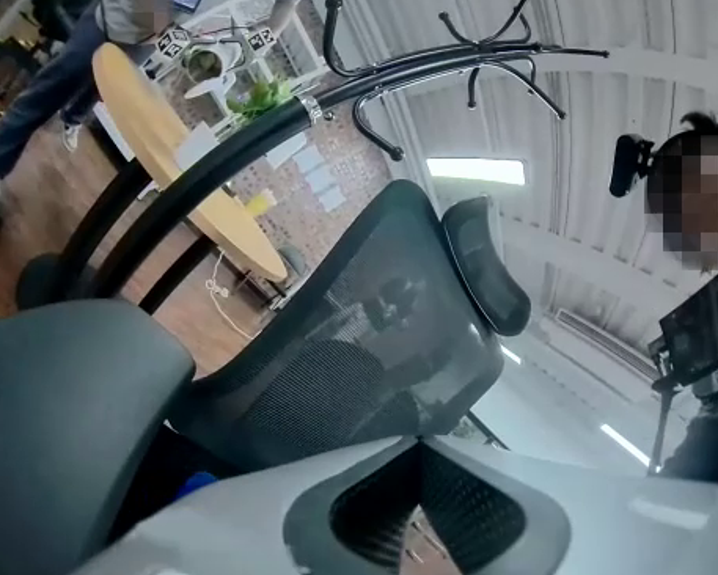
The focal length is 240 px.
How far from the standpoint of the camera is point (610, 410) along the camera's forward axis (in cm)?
181.1

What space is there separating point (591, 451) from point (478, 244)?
429.3 cm

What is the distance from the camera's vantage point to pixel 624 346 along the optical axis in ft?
4.584

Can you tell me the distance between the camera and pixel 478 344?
18.96 inches

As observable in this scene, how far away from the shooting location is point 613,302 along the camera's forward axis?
153.4cm

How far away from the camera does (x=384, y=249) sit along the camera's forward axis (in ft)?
1.232

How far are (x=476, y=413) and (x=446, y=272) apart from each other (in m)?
4.194

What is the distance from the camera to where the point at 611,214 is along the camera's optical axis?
1.213m

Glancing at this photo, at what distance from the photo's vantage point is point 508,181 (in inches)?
59.53

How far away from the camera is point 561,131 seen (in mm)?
1265

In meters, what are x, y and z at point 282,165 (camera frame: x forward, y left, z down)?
(2.463, 0.853, -1.300)

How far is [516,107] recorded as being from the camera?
1479mm

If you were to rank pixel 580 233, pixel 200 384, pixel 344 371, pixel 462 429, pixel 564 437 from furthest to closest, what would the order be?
1. pixel 462 429
2. pixel 564 437
3. pixel 580 233
4. pixel 344 371
5. pixel 200 384

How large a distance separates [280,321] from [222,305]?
1904 millimetres

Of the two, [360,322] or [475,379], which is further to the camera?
[475,379]

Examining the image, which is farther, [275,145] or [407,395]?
[407,395]

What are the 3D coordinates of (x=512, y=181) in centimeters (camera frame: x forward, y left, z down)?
(147.0, -110.4, -83.3)

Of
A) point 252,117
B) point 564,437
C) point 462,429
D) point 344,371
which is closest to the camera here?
point 344,371

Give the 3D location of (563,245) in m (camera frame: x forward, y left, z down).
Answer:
(1.778, -1.954, -0.468)

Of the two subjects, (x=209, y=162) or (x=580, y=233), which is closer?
(x=209, y=162)

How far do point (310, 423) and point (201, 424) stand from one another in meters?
0.154

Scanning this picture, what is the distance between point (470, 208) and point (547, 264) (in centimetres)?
256.9

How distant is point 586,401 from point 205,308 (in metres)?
4.749
